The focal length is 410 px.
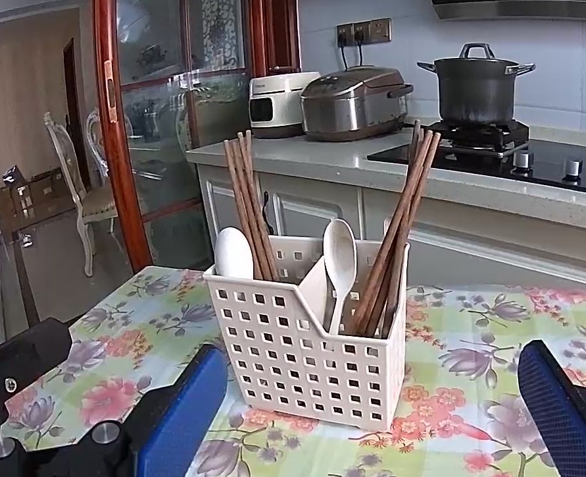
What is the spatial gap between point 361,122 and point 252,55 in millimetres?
786

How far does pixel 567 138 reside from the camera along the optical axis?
3.072ft

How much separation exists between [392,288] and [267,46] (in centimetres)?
161.7

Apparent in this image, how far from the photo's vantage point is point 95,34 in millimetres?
1195

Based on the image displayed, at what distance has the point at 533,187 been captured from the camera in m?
0.60

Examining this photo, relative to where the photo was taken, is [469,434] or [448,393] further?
[448,393]

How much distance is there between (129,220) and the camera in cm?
143.2

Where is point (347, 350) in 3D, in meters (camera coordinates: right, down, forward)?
(0.039, 0.083, 0.292)

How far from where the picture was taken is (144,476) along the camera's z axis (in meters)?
0.07

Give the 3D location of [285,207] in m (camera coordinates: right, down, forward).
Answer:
(-0.022, -0.085, 1.117)

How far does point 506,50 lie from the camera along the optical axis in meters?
1.01

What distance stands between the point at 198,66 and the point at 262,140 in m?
0.48

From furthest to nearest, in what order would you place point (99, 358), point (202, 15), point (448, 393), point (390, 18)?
point (202, 15), point (390, 18), point (99, 358), point (448, 393)

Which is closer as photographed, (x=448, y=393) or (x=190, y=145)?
(x=448, y=393)

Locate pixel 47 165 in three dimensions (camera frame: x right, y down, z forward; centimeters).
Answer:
(-362.3, -102.3, 505.9)

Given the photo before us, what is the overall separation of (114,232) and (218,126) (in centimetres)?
205.6

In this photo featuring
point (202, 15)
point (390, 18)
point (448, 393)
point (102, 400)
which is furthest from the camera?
point (202, 15)

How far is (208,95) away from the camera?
160.9cm

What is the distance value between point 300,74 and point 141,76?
2.008 feet

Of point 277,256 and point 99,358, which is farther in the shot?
point 99,358

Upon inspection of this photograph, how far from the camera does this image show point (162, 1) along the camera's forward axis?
4.380 ft

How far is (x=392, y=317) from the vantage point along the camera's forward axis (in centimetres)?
31.5

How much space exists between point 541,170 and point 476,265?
229 millimetres
